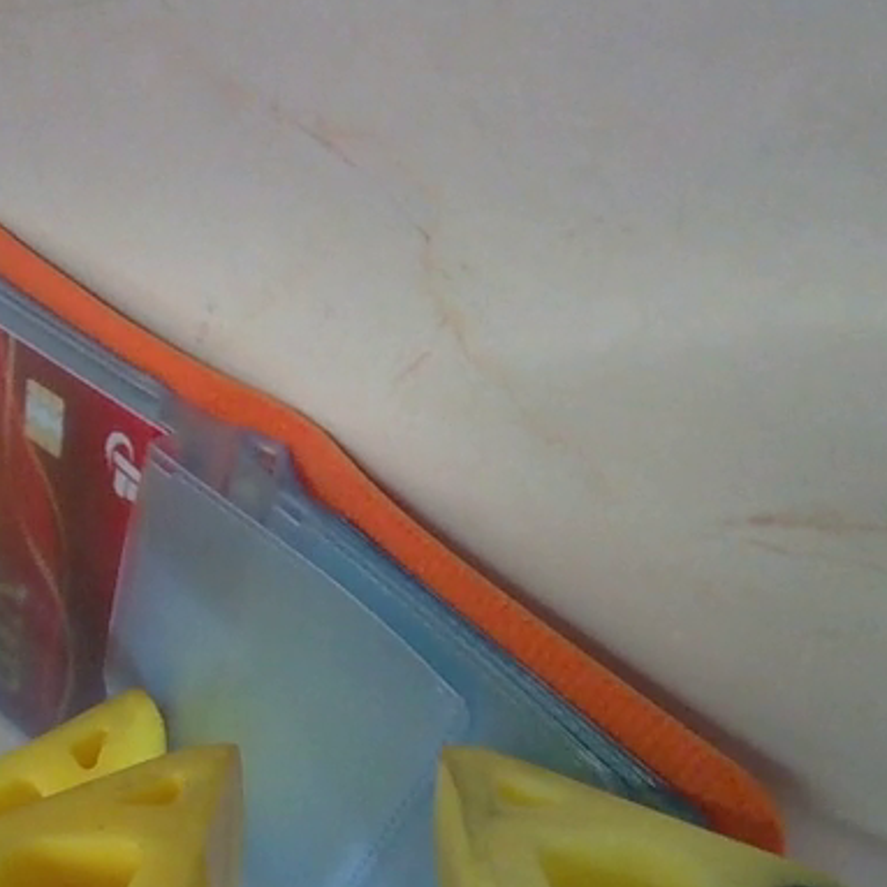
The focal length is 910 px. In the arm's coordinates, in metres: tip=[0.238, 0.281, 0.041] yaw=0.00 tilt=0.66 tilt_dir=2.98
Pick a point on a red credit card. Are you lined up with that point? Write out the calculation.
Red credit card: at (35, 473)
Where the gripper would land, going straight down: (446, 693)
Error right in the picture: about -0.078 m
Error up in the picture: about 0.010 m
Picture right, in the arm's axes = (cos(yaw), sin(yaw)) = (cos(0.00), sin(0.00)) = (1.000, 0.000)
Picture up, in the arm's axes = (-sin(yaw), cos(yaw)) = (0.000, 1.000)
Move = error right * picture right + error up * picture up = -0.078 * (1.000, 0.000) + 0.010 * (0.000, 1.000) = (-0.078, 0.010) m
New position = tip + move = (0.238, 0.281) + (-0.078, 0.010) = (0.160, 0.291) m
Length of the move = sqrt((-0.078)^2 + 0.010^2) = 0.079 m
Lined up (within 0.02 m)? 0.079 >= 0.02, so no
